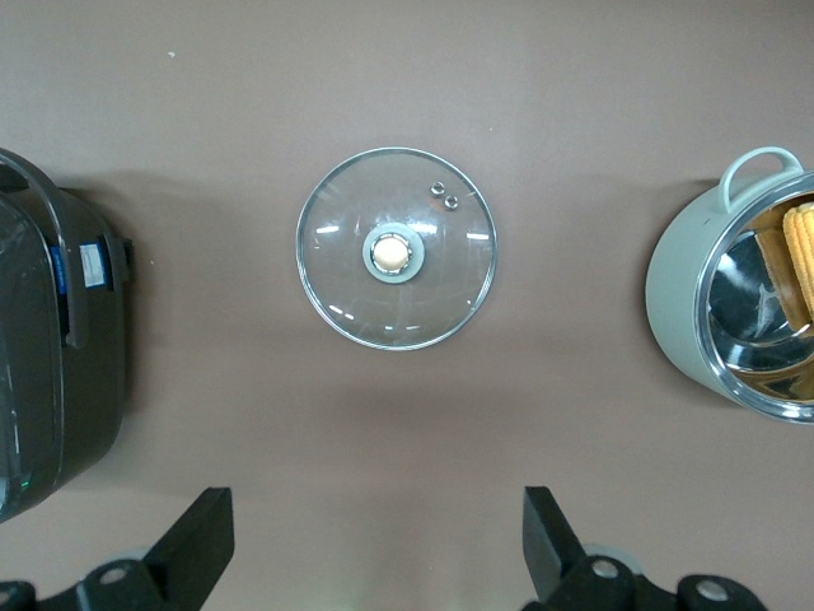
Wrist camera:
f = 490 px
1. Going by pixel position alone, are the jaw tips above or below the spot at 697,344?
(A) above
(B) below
(B) below
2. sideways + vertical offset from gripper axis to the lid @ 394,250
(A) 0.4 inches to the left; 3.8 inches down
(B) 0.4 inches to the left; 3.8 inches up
(B) 0.4 inches to the left; 3.8 inches up
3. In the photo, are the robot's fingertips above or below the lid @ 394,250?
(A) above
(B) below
(B) below
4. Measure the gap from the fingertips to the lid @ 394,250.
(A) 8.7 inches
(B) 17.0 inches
(B) 17.0 inches
